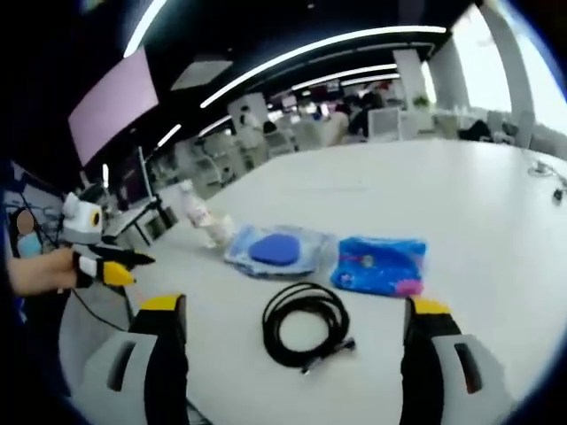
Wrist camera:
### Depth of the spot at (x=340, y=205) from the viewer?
Approximately 17.5 inches

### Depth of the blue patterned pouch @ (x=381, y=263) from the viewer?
Approximately 9.5 inches

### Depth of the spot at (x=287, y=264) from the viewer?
Approximately 12.3 inches

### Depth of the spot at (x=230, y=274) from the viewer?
Approximately 13.3 inches

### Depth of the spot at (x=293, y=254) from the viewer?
Approximately 12.7 inches

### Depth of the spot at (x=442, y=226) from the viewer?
Approximately 10.5 inches

